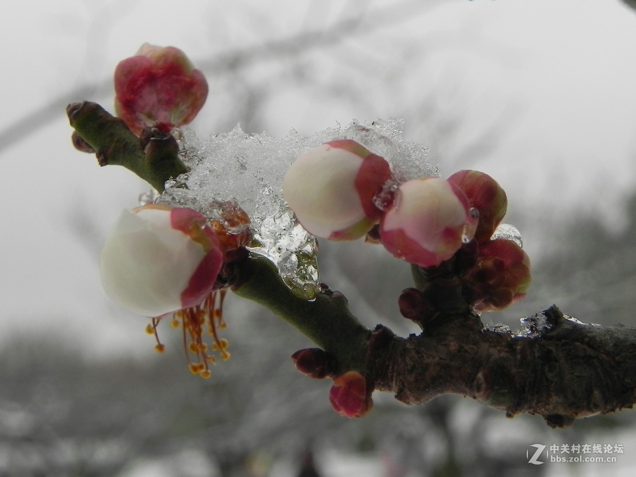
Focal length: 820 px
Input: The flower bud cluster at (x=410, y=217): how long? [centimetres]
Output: About 2.3 centimeters, I think.
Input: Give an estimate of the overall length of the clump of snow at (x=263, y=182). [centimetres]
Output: It measures roughly 2.9 centimeters.
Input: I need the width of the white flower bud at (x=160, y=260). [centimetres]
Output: My estimate is 1.0 centimeters.
